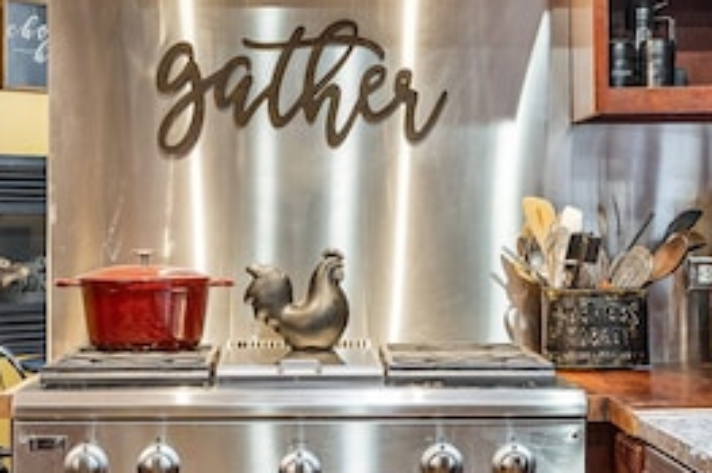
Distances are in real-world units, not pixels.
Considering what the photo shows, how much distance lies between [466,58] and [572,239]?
0.47m

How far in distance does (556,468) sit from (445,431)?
0.63ft

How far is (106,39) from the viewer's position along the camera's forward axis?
2825mm

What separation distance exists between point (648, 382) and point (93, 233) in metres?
1.17

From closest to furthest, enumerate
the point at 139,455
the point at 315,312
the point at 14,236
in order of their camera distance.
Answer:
the point at 139,455, the point at 315,312, the point at 14,236

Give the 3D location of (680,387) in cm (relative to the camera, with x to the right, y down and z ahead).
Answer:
(55, 26, 232)

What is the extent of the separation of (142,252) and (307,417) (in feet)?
2.35

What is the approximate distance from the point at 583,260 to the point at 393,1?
2.24 ft

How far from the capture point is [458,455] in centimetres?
216

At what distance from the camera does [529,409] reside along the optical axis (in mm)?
2184

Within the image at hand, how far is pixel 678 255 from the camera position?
265cm

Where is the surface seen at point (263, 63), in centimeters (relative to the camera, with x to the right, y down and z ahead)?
(-19, -36, 285)

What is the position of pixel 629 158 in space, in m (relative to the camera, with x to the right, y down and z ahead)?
(0.57, -0.16, 2.86)

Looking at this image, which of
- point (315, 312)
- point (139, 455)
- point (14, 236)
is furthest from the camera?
point (14, 236)

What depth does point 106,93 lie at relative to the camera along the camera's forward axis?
9.27ft

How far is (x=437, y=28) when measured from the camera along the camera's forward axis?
288cm

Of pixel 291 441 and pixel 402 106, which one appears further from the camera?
pixel 402 106

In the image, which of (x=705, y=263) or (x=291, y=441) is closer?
(x=291, y=441)

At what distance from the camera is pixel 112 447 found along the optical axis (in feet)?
7.01

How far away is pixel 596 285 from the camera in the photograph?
8.84ft

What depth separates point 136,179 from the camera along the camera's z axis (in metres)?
2.82

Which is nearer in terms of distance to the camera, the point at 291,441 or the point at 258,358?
the point at 291,441

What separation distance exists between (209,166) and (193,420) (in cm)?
82
